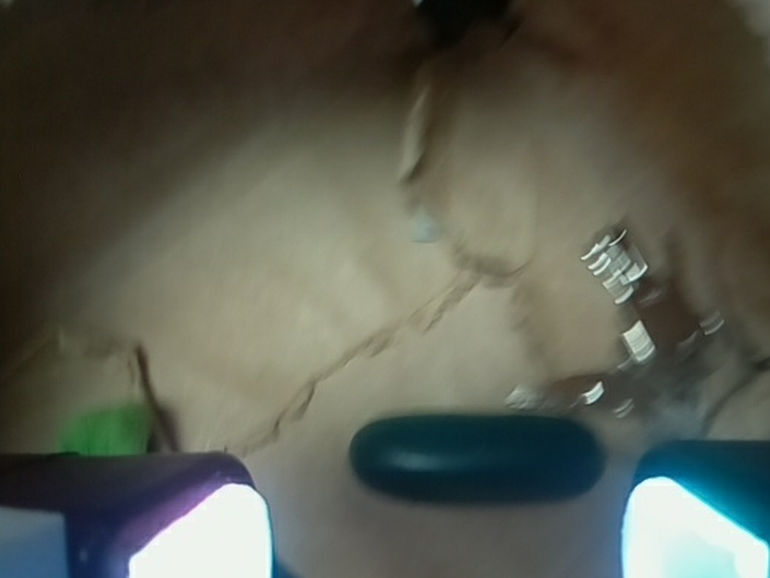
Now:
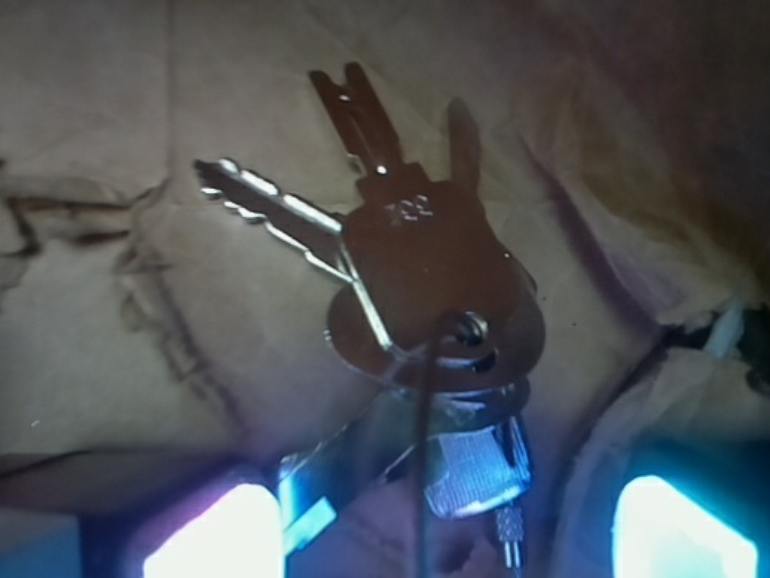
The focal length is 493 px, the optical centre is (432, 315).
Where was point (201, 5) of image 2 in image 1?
[549, 180]
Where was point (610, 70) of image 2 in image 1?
[749, 231]
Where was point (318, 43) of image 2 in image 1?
[599, 201]
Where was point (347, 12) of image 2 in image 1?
[615, 186]
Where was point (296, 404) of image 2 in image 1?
[572, 368]
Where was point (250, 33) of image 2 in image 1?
[569, 195]
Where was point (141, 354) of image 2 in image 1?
[512, 333]
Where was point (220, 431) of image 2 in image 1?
[539, 373]
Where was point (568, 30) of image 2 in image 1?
[730, 209]
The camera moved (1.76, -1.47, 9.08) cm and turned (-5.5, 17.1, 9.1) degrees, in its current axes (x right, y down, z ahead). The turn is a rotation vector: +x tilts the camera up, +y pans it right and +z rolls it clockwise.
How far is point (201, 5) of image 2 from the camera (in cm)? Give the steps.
In image 1: (549, 180)
Lens distortion: too large to triangulate
Depth by eye ≈ 7.3 cm
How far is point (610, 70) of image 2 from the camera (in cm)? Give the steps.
In image 1: (749, 231)
Lens distortion: too large to triangulate
Depth by eye ≈ 7.4 cm
